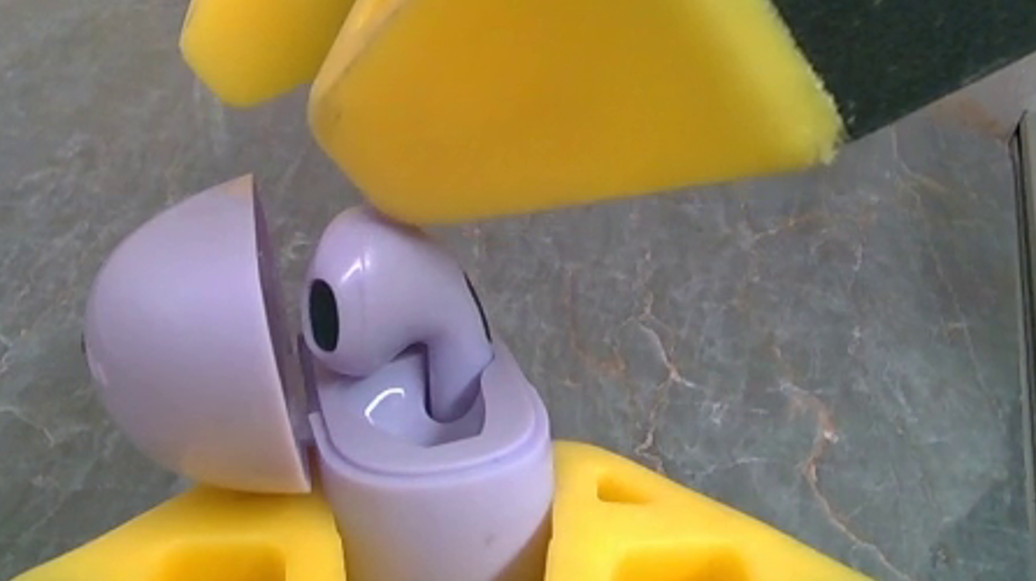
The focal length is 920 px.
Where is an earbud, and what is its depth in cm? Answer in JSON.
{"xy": [384, 291], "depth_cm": 7.8}
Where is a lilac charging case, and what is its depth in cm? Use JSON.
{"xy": [440, 505], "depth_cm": 6.9}
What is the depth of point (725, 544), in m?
0.068
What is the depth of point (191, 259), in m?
0.072
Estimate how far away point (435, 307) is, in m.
0.079
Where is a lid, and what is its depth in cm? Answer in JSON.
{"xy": [182, 333], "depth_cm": 6.9}
